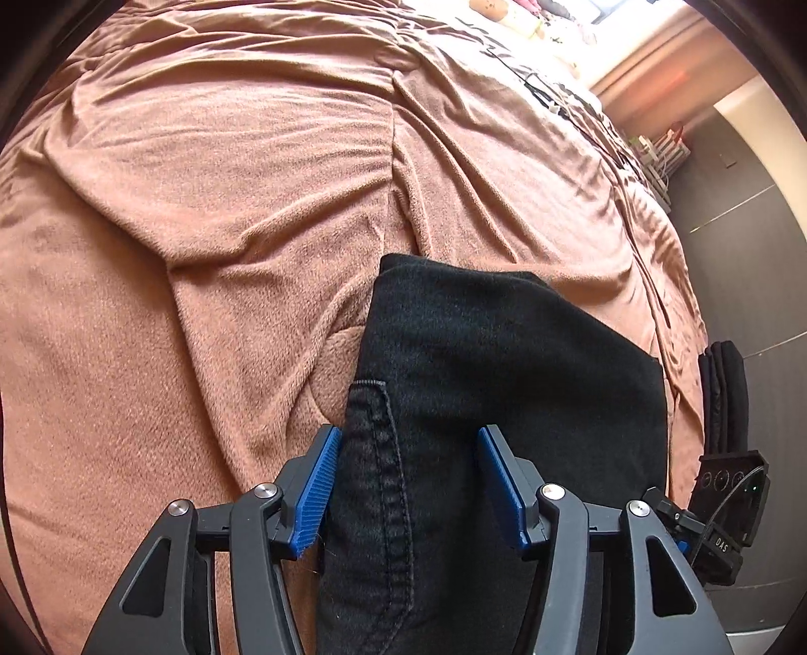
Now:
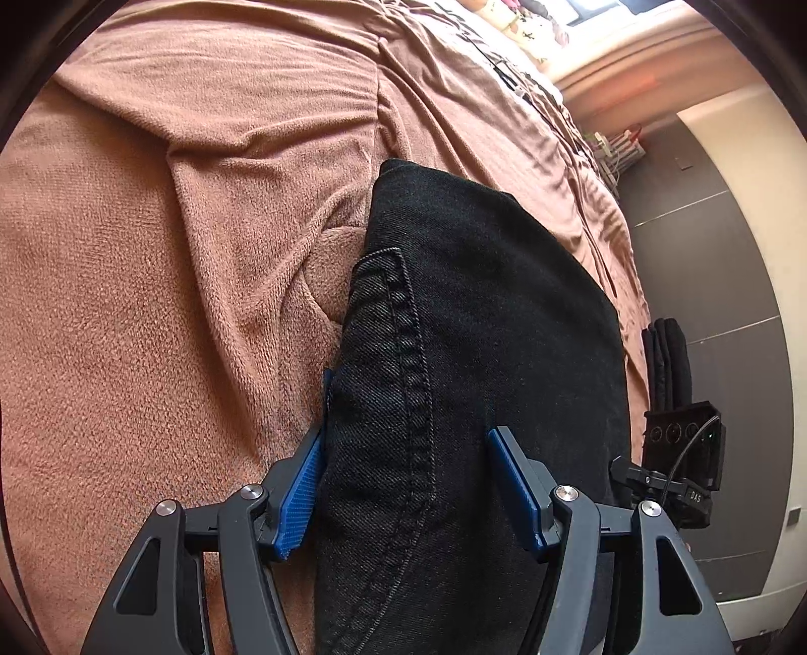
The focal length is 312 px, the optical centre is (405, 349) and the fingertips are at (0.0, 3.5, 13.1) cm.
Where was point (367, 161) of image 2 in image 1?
[379, 239]
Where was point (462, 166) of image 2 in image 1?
[490, 219]
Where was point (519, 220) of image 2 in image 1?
[538, 302]
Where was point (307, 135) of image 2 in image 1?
[309, 221]
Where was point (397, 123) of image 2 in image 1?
[410, 184]
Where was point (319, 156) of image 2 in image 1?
[323, 246]
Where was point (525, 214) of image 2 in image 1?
[545, 292]
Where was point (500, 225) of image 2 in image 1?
[513, 319]
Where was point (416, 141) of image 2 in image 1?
[437, 198]
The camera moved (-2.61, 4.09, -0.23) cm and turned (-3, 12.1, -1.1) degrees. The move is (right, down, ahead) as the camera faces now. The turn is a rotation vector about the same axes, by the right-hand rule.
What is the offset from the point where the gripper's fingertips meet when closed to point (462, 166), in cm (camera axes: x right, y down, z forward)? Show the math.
Same point in image 1: (490, 219)
Lens distortion: too large to triangulate
Depth: about 21.6 cm
Right of the camera: about 4.6 cm
Down from the camera: about -14.7 cm
From the fingertips = (right, down, depth) - fingertips = (4.6, -14.7, 21.6) - (0.0, 3.5, 13.1) = (4.6, -18.2, 8.5) cm
Between the fingers? no
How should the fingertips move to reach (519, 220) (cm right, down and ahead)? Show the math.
Same point in image 1: (538, 302)
Lens distortion: too large to triangulate
Depth: about 14.5 cm
Right of the camera: about 6.0 cm
Down from the camera: about -6.7 cm
From the fingertips = (right, down, depth) - fingertips = (6.0, -6.7, 14.5) - (0.0, 3.5, 13.1) = (6.0, -10.2, 1.4) cm
Between the fingers? no
